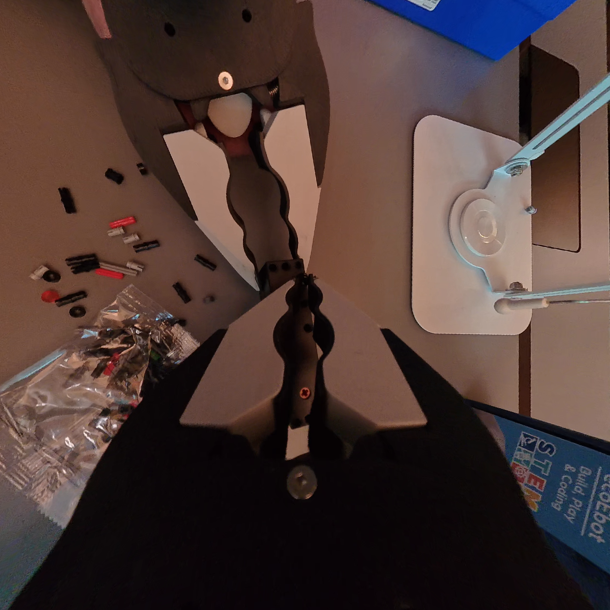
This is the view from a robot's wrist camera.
In this image, the depth of point (268, 41) is roughly 4 in.
Along the camera's viewing axis, point (85, 119) is 7 in out.
Point (388, 53) has a depth from the camera of 10 in.
The distance from the camera to point (584, 562) exceeds that to point (359, 424) by 3 in.
Relative to the camera, point (44, 85) sits at a depth of 7 in.
From the lens, point (58, 377) is about 6 in away.
